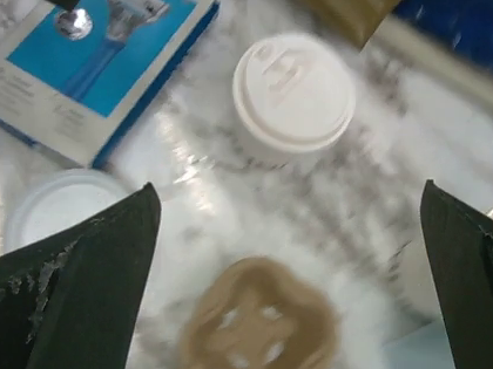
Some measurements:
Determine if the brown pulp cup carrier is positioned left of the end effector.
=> yes
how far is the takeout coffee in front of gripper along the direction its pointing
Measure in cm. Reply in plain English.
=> In the pointing direction, the distance still to close between the jaws and the takeout coffee is 14.2 centimeters.
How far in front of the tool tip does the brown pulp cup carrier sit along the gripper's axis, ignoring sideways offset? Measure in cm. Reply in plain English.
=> In the pointing direction, the distance still to close between the jaws and the brown pulp cup carrier is 2.6 centimeters.
